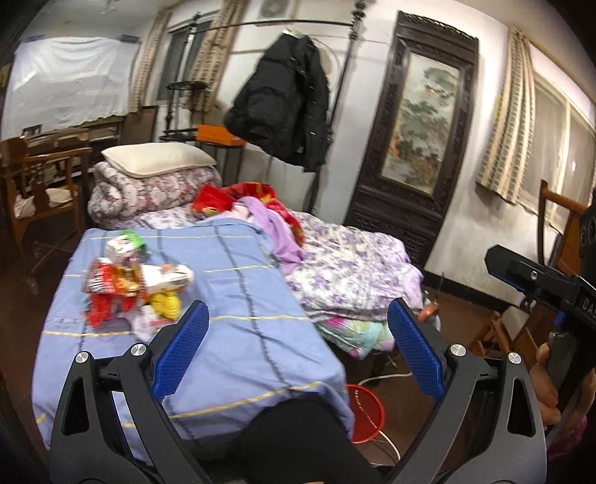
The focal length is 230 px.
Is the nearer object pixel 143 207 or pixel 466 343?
pixel 143 207

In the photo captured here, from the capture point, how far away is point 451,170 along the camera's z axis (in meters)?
1.079

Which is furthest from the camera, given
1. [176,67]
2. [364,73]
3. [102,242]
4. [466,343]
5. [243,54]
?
[176,67]

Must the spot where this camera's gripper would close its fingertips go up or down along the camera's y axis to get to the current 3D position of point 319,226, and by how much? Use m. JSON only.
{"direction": "up", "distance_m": 0.092}

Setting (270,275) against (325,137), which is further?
(325,137)

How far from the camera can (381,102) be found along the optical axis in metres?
1.117

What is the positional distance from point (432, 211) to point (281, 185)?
3.438ft

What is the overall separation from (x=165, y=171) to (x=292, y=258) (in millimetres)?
864

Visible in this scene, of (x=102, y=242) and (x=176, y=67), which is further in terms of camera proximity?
(x=176, y=67)

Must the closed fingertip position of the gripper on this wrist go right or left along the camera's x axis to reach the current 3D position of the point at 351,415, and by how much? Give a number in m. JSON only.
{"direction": "right", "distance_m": 0.090}

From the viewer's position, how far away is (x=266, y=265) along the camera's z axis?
19.95 inches

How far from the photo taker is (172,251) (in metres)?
0.469

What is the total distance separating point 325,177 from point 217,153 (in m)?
0.919

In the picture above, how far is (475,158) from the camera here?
3.792 feet

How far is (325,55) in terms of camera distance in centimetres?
101.6

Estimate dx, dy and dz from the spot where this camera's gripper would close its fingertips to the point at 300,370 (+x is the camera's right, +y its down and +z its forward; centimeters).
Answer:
(0.3, 15.5, 15.8)

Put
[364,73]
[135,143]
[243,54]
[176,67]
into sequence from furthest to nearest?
1. [135,143]
2. [176,67]
3. [243,54]
4. [364,73]

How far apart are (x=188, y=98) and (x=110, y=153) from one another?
1116 mm

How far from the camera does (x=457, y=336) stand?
1092 millimetres

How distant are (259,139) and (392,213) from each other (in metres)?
0.847

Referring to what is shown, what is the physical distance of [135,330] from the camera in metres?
0.242

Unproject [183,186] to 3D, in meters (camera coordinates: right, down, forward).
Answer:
(-0.655, -0.292, 1.163)

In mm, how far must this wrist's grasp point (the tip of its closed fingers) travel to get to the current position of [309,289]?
588

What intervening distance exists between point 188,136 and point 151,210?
0.981m

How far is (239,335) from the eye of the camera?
1.055ft

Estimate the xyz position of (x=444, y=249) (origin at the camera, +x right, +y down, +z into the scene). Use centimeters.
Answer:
(106.8, 8.6, 144.9)

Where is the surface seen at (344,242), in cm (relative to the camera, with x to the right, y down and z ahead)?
(22.4, 2.3, 111.5)
